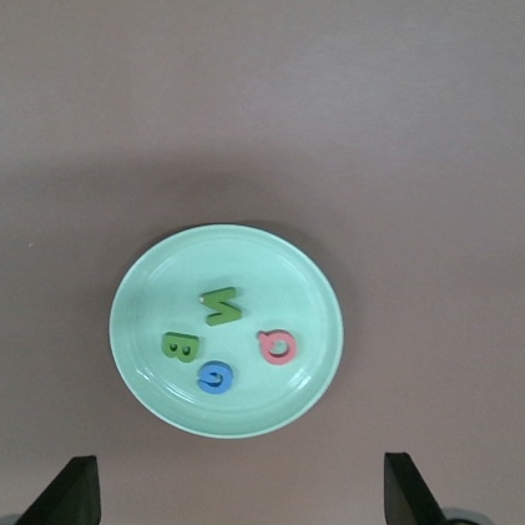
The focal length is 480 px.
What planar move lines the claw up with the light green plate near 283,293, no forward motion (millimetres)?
22 millimetres to the right, 23 millimetres up
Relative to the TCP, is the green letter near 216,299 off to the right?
no
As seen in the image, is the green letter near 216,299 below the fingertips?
no
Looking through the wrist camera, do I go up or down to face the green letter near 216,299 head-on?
up
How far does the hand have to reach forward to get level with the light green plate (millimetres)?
about 262 millimetres
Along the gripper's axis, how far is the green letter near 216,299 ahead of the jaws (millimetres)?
about 260 millimetres
